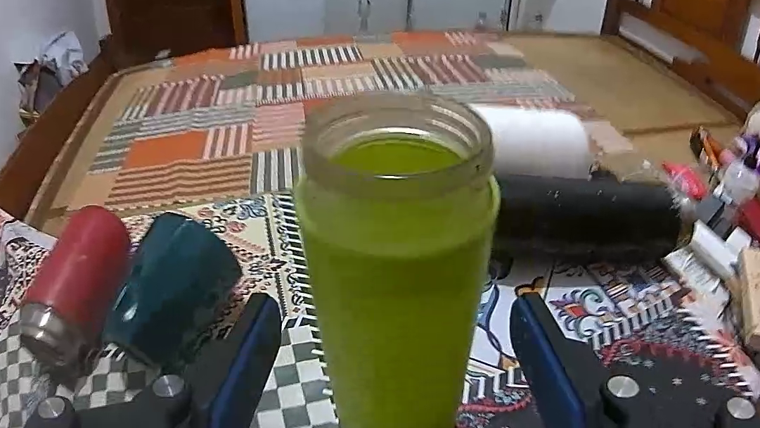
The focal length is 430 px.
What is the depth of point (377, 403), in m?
0.152
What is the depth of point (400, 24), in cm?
178.2
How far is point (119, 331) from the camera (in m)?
0.199
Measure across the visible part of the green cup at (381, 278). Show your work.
Actual span: about 5.3 cm
Opposite edges: (311, 289), (487, 264)
Span in the image = sqrt((487 - 311)^2 + (289 - 264)^2) = 178 px
